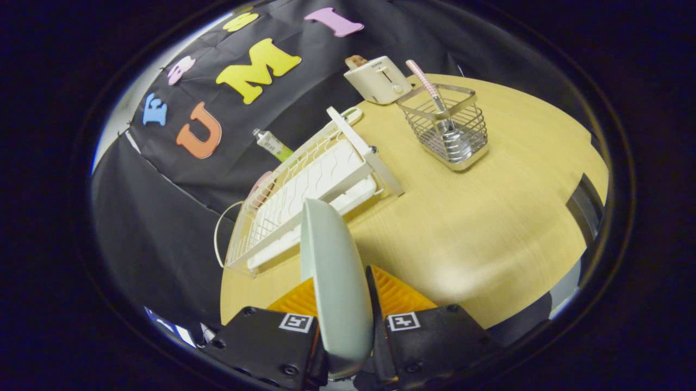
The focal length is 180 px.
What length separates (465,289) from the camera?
12.1cm

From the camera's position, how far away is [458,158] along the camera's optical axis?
18.8 cm

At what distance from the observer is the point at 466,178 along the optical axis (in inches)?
7.50

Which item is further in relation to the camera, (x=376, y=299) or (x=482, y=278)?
(x=482, y=278)

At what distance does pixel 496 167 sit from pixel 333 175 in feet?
1.017

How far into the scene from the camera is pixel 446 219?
0.604ft

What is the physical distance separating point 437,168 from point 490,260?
6.56 inches

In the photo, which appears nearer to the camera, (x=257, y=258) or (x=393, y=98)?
(x=257, y=258)

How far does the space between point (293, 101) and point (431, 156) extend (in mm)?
719

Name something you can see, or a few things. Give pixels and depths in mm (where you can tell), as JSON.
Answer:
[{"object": "desk", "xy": [489, 228], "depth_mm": 141}, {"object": "basket", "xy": [449, 127]}, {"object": "spoon", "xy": [430, 87], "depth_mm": 169}, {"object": "toaster", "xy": [378, 78], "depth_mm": 355}, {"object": "plate", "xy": [335, 271]}, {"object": "dish rack", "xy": [305, 195]}]

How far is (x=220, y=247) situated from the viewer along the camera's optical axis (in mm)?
861

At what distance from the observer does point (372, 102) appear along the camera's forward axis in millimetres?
538

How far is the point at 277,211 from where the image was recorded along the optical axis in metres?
0.445

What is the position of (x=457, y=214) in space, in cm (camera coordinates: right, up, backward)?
(12.1, -2.0, -17.7)

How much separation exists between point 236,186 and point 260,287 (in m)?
0.849

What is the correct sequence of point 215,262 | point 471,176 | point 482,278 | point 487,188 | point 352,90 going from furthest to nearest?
point 215,262
point 352,90
point 471,176
point 487,188
point 482,278

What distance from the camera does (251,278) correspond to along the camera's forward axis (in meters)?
0.365

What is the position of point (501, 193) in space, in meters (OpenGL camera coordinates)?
(0.172, 0.009, -0.149)
